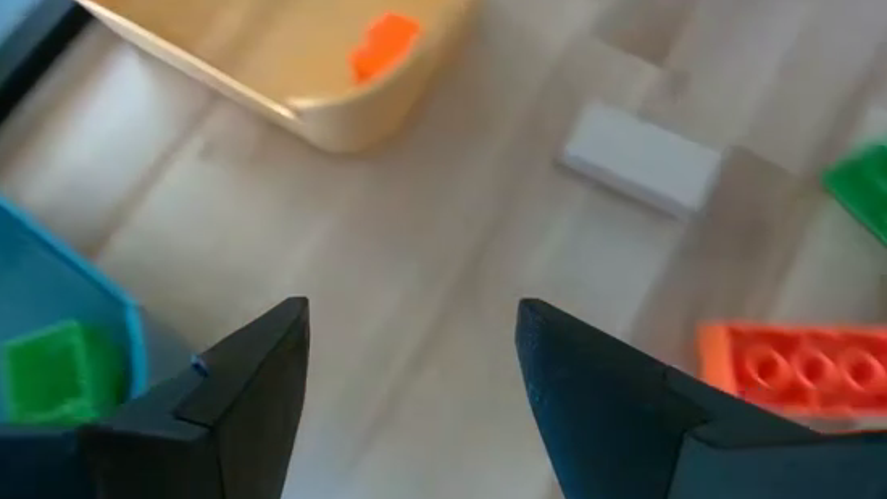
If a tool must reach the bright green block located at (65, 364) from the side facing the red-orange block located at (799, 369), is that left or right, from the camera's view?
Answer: Right
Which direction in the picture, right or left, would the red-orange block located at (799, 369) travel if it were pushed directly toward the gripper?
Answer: Left
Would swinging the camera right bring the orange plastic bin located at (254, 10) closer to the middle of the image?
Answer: No
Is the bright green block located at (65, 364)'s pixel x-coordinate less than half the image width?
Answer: Yes
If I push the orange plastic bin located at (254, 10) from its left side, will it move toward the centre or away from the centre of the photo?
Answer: Toward the centre
